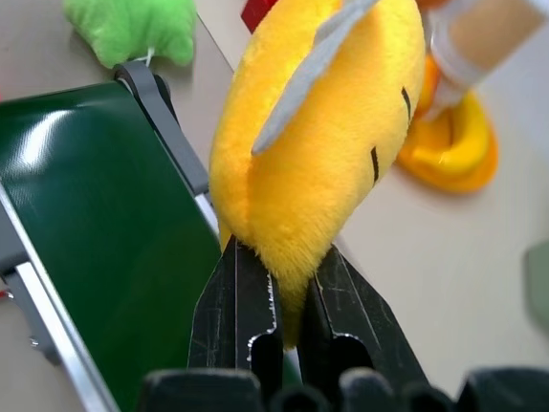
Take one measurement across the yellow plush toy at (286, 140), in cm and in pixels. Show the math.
Real size ≈ 3.9 cm
Edge pixels: (224, 112), (376, 181)
Size in pixels = √((376 − 224)² + (181 − 112)²) = 167 px
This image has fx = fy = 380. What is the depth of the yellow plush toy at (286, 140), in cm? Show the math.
Distance from the camera = focal length × real size / size in pixels = 380 × 3.9 / 167 = 8.9 cm
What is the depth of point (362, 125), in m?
0.084
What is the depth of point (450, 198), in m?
0.397
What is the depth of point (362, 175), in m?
0.082
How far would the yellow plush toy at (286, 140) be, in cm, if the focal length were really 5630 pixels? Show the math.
Distance from the camera = focal length × real size / size in pixels = 5630 × 3.9 / 167 = 131.5 cm
